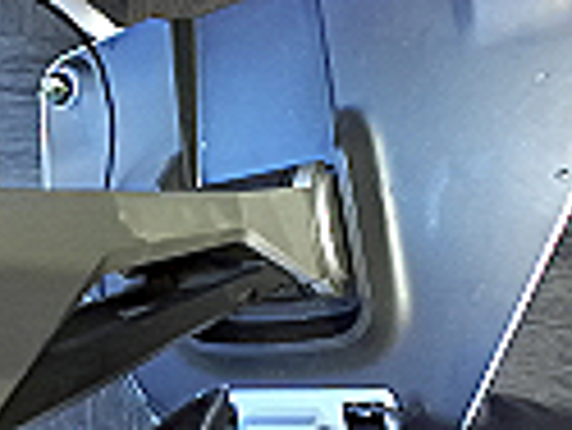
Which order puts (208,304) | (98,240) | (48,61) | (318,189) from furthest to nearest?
(48,61)
(318,189)
(208,304)
(98,240)

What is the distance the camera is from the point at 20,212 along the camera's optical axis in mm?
127

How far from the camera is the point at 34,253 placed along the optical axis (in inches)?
5.07

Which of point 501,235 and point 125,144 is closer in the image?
point 501,235

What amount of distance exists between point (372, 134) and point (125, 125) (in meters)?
0.321

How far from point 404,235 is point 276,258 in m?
0.156

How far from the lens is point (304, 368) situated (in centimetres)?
41.4

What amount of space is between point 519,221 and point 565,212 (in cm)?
3.6

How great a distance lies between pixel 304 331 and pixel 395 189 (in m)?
0.174

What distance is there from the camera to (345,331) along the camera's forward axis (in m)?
0.385

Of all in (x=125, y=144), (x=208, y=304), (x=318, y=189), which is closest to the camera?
(x=208, y=304)

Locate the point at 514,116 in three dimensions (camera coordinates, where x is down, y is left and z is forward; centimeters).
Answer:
(-9.0, -20.8, 36.0)

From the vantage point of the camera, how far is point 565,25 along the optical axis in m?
0.349

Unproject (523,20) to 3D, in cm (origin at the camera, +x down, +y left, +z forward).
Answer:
(-17.8, -21.8, 36.2)

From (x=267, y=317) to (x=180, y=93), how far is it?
0.297 metres

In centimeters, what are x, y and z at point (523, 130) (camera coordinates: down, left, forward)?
(-7.6, -21.5, 35.7)

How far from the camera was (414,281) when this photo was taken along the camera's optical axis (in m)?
0.382

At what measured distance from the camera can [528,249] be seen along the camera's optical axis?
349mm

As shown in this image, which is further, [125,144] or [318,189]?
[125,144]

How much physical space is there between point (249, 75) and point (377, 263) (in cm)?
28.3

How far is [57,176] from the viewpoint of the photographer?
56.1cm

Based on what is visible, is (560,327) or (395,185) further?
(560,327)

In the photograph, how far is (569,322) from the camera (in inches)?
22.76
